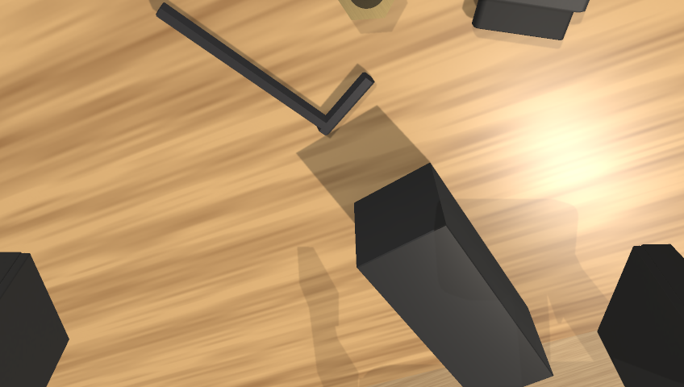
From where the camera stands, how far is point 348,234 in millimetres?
246

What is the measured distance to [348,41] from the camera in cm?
19.4

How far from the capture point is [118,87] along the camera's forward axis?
0.668 feet

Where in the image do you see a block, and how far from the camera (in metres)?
(447,283), 0.207 metres

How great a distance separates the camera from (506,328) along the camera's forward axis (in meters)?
0.222

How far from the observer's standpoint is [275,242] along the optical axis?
0.249 metres

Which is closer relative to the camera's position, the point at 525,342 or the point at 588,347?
the point at 525,342

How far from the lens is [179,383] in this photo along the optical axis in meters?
0.311

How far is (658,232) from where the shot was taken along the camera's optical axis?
0.247 metres

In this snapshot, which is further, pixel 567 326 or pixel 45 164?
pixel 567 326

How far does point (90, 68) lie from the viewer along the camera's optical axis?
199 mm

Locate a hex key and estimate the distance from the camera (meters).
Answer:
(263, 77), 0.197 meters

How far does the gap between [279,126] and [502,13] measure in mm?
92

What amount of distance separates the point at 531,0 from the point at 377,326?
0.176 meters

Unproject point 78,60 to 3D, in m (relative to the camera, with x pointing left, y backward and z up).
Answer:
(0.096, -0.197, 0.049)

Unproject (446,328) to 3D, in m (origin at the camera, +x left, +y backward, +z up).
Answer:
(-0.043, -0.222, -0.056)

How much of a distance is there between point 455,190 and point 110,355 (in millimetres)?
208

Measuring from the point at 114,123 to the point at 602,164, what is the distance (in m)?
0.200

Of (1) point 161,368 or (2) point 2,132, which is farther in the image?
(1) point 161,368
